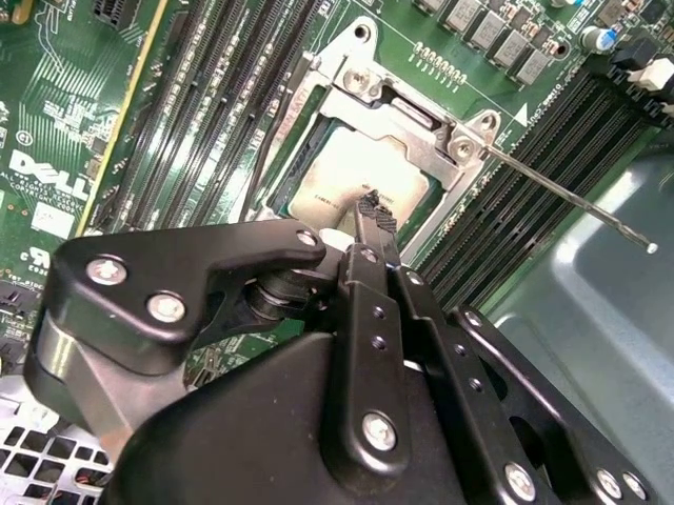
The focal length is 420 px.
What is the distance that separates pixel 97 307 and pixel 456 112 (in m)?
0.131

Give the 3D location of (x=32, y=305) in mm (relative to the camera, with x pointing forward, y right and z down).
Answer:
(175, -129, 23)

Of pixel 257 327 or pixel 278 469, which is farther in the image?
pixel 257 327

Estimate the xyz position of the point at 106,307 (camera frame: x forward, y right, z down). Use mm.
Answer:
(64, -35, 9)

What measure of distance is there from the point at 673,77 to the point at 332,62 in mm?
111

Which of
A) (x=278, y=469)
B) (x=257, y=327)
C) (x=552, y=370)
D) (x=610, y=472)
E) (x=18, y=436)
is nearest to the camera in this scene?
(x=278, y=469)

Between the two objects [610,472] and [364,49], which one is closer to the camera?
[610,472]

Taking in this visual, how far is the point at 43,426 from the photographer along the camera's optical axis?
225 mm

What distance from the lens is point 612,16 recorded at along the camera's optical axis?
0.136 m

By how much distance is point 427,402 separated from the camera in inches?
3.33

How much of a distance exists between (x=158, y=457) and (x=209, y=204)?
11.8 centimetres

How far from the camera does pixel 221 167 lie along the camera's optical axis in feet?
0.495

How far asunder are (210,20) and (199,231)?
0.076 meters

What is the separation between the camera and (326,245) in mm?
128

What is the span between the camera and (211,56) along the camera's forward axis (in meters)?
0.132

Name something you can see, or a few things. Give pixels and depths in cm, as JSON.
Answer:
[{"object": "cpu", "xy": [353, 174], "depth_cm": 15.1}]

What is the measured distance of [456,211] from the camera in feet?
0.560

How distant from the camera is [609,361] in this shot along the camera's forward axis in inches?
5.65
